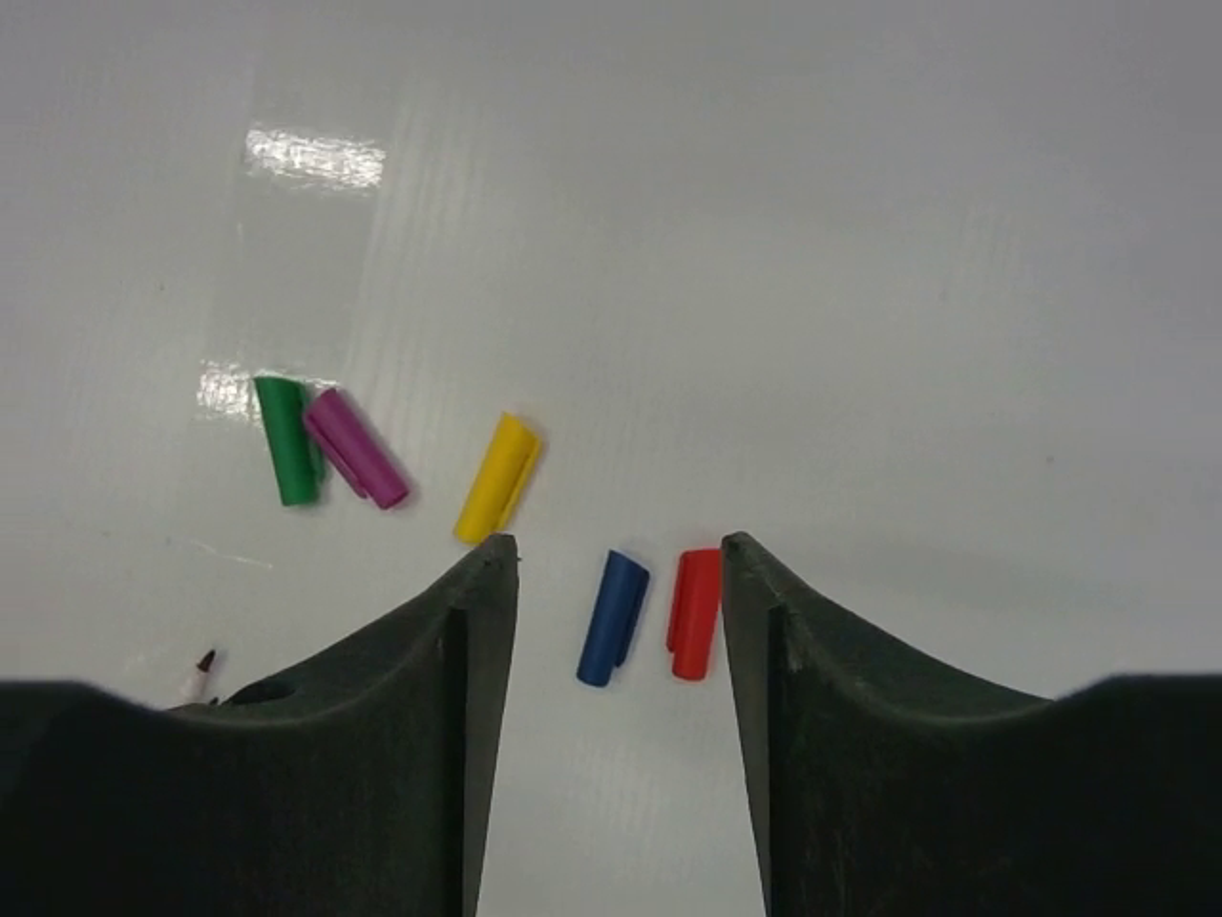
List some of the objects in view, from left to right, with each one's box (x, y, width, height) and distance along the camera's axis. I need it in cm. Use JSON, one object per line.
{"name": "green marker cap", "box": [254, 376, 71, 130], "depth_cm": 23.5}
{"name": "purple marker cap", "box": [302, 388, 107, 122], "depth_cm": 23.3}
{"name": "yellow marker cap", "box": [454, 413, 88, 131], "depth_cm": 23.1}
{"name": "blue marker cap", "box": [577, 550, 72, 138], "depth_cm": 23.0}
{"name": "red marker cap", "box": [666, 548, 56, 132], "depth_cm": 22.8}

